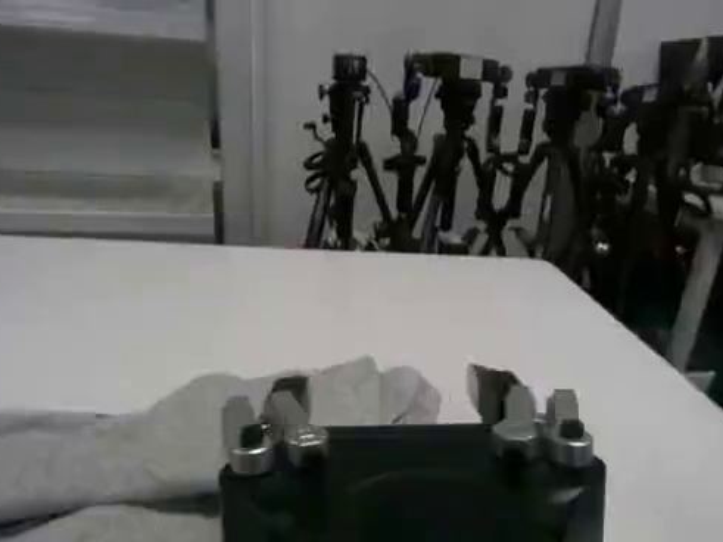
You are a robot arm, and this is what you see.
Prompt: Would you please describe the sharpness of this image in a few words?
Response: Somewhat blurry and soft

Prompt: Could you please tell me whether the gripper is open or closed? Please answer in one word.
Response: Open

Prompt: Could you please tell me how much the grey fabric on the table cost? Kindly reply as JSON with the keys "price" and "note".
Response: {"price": null, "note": "The price can't be told from the photo."}

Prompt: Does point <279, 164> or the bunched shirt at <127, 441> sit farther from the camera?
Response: Point <279, 164>

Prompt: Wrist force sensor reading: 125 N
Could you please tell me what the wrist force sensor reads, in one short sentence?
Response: The wrist force sensor reads 125 N.

